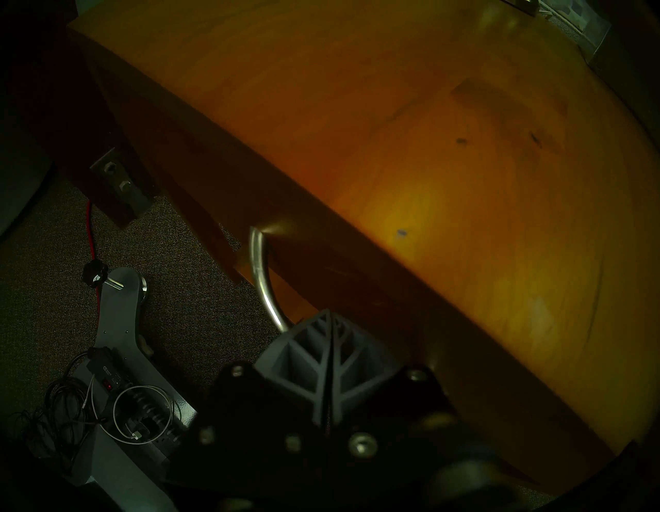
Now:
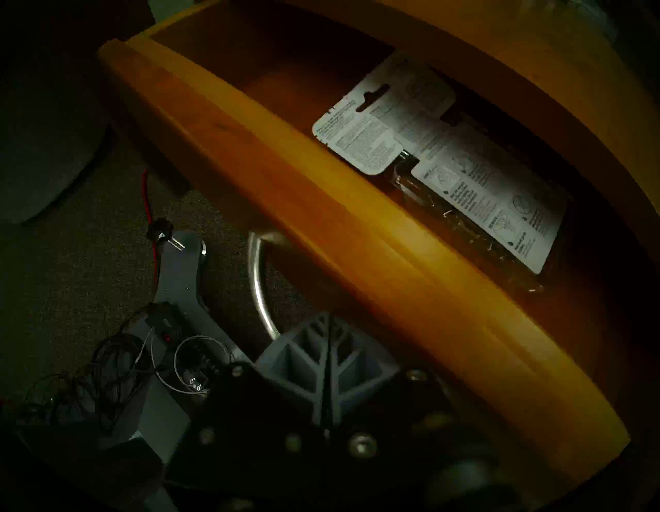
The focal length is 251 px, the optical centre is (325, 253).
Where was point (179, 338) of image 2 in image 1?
[119, 387]
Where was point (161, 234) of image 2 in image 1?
[96, 277]
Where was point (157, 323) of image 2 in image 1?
[97, 370]
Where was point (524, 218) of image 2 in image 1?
moved
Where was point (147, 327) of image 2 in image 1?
[89, 373]
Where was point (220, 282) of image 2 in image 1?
[163, 321]
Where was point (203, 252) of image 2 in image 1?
[144, 289]
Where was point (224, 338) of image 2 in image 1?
[164, 386]
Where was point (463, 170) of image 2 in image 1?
moved
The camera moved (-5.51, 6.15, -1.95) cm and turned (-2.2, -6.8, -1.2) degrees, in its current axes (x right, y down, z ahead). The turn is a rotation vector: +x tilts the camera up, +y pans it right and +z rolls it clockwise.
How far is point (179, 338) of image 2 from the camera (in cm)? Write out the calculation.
In image 1: (119, 387)
Lens distortion: too large to triangulate
Depth by eye ~ 47.9 cm
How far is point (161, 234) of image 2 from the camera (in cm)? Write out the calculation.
In image 1: (96, 277)
Lens distortion: too large to triangulate
Depth by eye ~ 50.8 cm
